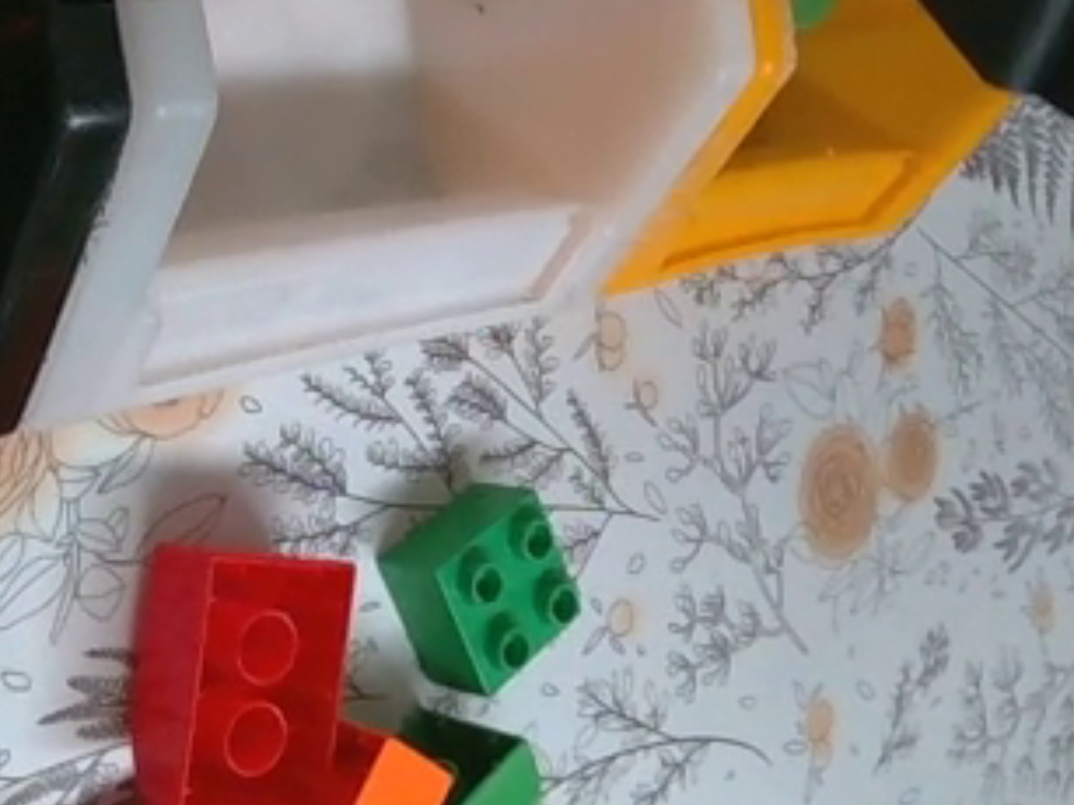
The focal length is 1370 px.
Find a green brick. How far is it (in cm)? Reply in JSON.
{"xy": [484, 593], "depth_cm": 27.6}
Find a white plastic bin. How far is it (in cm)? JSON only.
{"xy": [491, 43], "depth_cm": 27.0}
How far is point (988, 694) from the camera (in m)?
0.454
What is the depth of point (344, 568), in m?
0.247
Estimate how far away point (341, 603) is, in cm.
24.8
